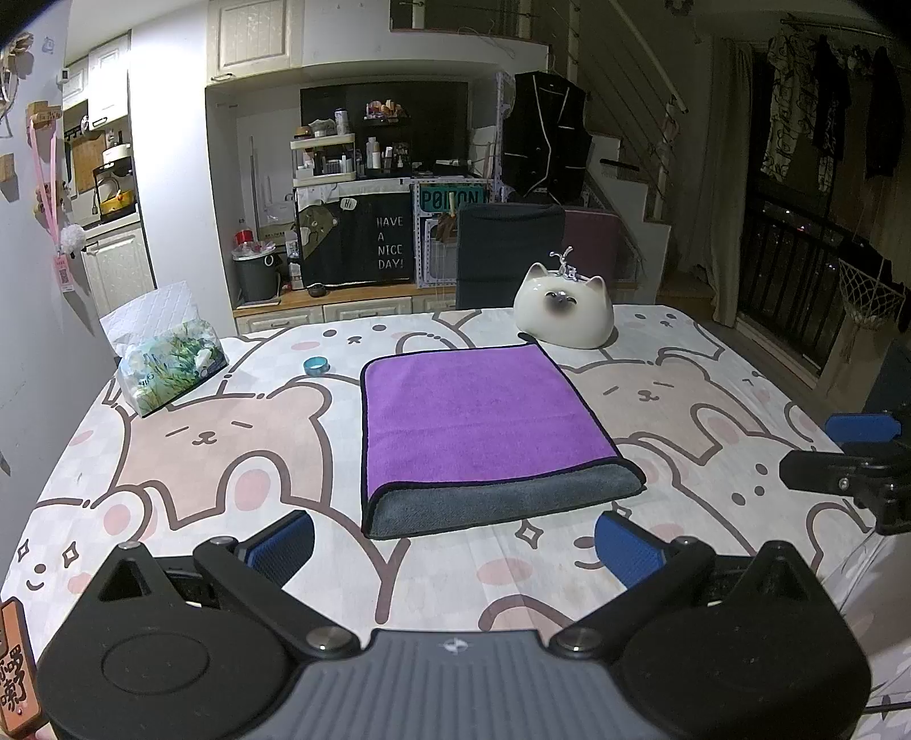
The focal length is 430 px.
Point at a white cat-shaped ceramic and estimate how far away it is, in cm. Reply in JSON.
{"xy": [564, 309], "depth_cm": 66.6}
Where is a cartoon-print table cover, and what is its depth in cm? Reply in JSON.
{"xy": [263, 440], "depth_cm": 49.6}
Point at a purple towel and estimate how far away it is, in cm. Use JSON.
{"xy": [463, 422], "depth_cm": 52.7}
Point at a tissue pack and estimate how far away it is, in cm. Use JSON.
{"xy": [169, 350], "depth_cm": 54.7}
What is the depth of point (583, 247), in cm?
202.2
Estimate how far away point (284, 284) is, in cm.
227.7
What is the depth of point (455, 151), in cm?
219.6
